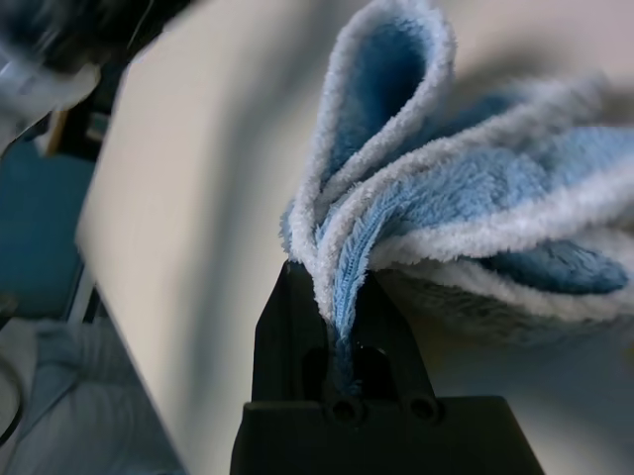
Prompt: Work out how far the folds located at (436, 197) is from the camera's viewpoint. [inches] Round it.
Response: 4 in.

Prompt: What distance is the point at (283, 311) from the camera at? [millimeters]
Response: 97 mm.

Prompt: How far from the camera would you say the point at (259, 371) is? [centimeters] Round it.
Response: 8 cm.

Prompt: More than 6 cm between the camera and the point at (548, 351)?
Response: Yes.

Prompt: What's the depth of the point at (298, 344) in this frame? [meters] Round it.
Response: 0.09 m.

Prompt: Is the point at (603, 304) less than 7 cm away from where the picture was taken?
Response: No.

